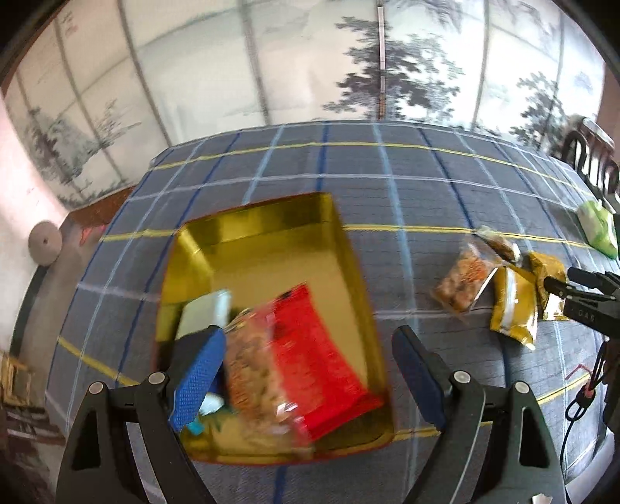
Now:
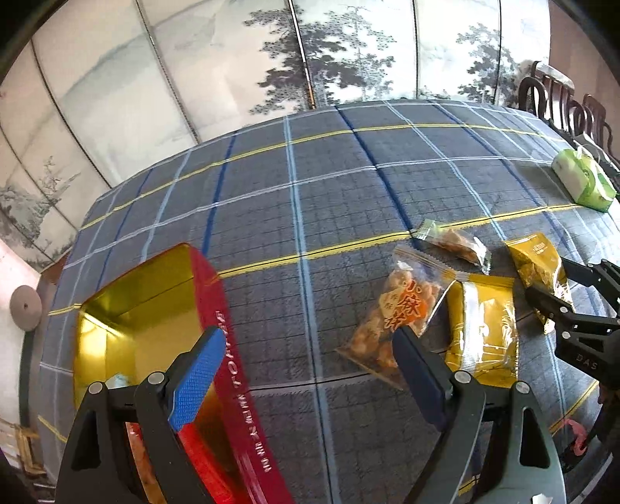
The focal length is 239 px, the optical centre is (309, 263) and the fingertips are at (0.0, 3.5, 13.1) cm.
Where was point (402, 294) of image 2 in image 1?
[472, 262]
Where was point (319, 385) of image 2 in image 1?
[413, 315]
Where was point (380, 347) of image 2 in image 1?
[457, 293]
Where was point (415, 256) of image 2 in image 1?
[477, 244]
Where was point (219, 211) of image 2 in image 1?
[325, 181]
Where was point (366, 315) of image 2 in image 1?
[448, 271]
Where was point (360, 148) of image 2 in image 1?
[438, 163]
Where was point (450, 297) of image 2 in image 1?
[497, 274]
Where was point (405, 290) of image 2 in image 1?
[473, 260]
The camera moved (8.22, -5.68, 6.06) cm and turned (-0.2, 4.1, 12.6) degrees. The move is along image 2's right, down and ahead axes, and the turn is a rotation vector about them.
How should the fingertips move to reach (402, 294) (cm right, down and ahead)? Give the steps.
Same point in image 1: (472, 262)
Lens distortion: too large to triangulate
Estimated depth ≈ 14.7 cm
Right of the camera ≈ 6.1 cm
Down from the camera ≈ 2.0 cm
From the fingertips = (right, down, depth) - fingertips = (6.1, 2.0, 14.7) - (0.0, 3.5, 13.1) = (6.1, -1.5, 1.6) cm
If I closed now, would that point be between the fingertips? no
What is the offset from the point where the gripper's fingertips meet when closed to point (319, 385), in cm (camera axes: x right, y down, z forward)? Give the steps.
Same point in image 1: (413, 315)
Lens distortion: too large to triangulate
Estimated depth ≈ 14.9 cm
Right of the camera ≈ 0.7 cm
Down from the camera ≈ 8.3 cm
From the fingertips = (right, down, depth) - fingertips = (0.7, 8.3, 14.9) - (0.0, 3.5, 13.1) = (0.7, 4.8, 1.8) cm
If I closed now, would that point be between the fingertips? no
